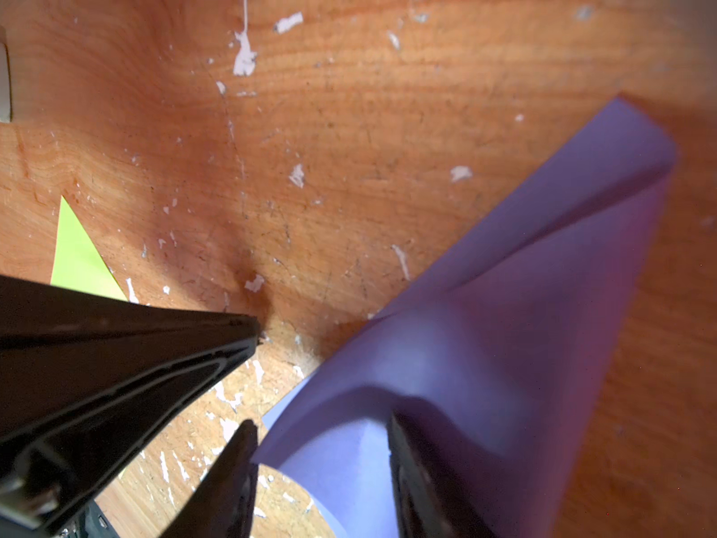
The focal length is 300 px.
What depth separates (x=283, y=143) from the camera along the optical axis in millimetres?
99

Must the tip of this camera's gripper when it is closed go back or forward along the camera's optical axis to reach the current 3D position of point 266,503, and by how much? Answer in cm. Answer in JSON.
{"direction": "forward", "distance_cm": 4.3}

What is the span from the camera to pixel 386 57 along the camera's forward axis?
0.081 m

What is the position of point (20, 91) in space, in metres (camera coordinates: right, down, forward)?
(-0.243, -0.119, 0.186)

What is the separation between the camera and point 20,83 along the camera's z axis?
18.4cm

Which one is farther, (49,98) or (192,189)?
(49,98)

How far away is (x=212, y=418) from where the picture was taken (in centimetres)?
14.7

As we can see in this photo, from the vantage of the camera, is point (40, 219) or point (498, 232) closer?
point (498, 232)

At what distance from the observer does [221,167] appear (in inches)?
4.47

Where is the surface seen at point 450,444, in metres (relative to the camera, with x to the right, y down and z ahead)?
(0.024, 0.045, 0.087)

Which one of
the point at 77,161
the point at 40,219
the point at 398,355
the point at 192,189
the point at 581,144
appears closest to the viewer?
the point at 581,144

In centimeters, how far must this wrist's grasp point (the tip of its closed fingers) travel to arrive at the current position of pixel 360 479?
2.2

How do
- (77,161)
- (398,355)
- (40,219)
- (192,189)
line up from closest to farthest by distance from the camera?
(398,355) → (192,189) → (77,161) → (40,219)

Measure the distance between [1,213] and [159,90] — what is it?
28.3cm

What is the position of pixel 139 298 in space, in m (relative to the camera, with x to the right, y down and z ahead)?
(-0.126, 0.016, 0.160)

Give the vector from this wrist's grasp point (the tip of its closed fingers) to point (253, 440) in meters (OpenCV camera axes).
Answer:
(-0.020, -0.002, -0.009)

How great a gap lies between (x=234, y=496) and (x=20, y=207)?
0.315 metres

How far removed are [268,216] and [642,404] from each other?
0.110 m

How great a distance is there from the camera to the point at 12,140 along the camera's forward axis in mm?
207

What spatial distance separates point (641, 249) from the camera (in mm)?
67

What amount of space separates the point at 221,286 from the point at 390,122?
92mm

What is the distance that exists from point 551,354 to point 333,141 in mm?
77

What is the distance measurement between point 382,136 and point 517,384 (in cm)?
6.9

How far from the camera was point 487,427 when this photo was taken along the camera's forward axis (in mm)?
82

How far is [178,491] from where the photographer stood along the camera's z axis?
0.581 feet

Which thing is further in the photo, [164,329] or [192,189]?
[192,189]

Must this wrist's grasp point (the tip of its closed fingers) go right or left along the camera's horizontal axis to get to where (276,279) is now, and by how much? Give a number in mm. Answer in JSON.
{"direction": "left", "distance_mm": 21}
